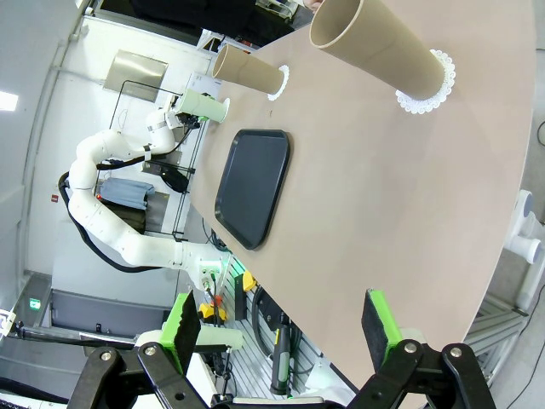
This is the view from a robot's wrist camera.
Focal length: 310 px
Of the spot at (x=95, y=112) and the spot at (x=502, y=69), which lies nearer to the camera?
a: the spot at (x=95, y=112)
b: the spot at (x=502, y=69)

b

Which one is less deep in the scene, the spot at (x=519, y=169) or the spot at (x=412, y=20)?
a: the spot at (x=412, y=20)
b: the spot at (x=519, y=169)

b

Can you measure the spot at (x=502, y=69) to the spot at (x=121, y=28)?
a: 469.5 cm
b: 268.2 cm

a

what is distance between the spot at (x=95, y=112) and the spot at (x=519, y=169)
a: 454.4 cm
b: 945.3 cm

a

